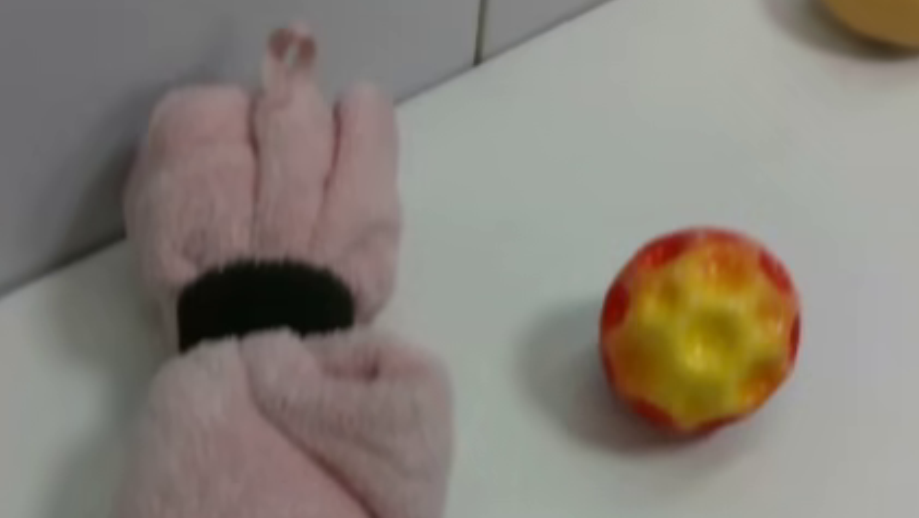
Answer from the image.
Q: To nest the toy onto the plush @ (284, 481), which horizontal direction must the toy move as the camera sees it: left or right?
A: Left
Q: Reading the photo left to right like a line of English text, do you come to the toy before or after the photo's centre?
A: After
